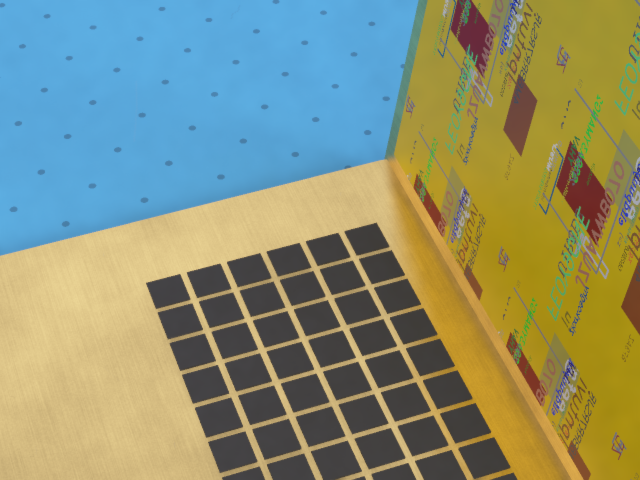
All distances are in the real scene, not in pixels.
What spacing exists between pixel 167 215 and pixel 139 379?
9.9cm

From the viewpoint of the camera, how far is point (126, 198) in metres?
0.780

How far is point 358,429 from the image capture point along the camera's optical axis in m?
0.664

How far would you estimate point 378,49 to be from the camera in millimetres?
859

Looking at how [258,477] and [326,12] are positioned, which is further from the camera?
[326,12]

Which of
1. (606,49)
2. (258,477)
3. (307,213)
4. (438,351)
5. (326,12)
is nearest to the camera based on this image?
(606,49)

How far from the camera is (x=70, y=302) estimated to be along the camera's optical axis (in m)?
0.716

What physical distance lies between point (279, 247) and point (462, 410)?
12.4cm

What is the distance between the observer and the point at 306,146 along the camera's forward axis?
80.5 centimetres

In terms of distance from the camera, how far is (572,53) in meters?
0.599

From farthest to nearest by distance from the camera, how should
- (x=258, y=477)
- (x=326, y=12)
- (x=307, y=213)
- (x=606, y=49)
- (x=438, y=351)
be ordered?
1. (x=326, y=12)
2. (x=307, y=213)
3. (x=438, y=351)
4. (x=258, y=477)
5. (x=606, y=49)

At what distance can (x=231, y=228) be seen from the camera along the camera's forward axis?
74.8 centimetres

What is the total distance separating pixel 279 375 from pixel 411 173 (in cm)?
12.8

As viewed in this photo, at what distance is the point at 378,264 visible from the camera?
730mm

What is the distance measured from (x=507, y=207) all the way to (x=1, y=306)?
228mm

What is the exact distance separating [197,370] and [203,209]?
99mm

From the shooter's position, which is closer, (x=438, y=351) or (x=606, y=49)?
(x=606, y=49)

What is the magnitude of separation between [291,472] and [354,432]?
0.107 ft

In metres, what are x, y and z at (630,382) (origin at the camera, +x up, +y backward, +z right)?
(-0.052, -0.592, 0.114)

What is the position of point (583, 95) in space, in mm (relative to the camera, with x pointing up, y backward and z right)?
(53, -595, 97)

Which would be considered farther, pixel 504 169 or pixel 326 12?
pixel 326 12

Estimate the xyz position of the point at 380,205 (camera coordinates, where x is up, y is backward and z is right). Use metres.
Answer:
(0.016, -0.758, 0.028)

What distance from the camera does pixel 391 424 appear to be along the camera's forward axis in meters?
0.667
